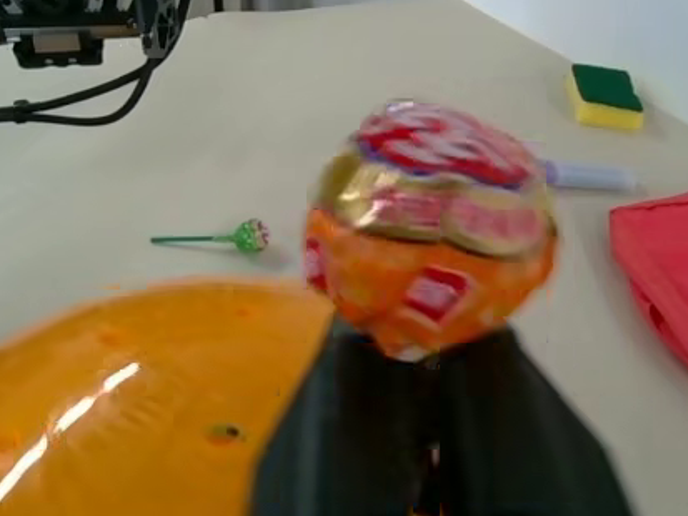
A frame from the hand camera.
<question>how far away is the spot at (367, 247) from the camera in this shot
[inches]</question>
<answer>2.6 in</answer>
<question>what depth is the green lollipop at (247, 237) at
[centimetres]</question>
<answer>48.0 cm</answer>
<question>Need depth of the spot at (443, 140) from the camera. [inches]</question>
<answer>2.7 in</answer>
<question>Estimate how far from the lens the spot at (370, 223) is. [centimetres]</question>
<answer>6.5 cm</answer>
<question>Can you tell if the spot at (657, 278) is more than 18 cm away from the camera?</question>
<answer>Yep</answer>
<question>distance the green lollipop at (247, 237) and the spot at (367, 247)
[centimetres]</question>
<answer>42.1 cm</answer>
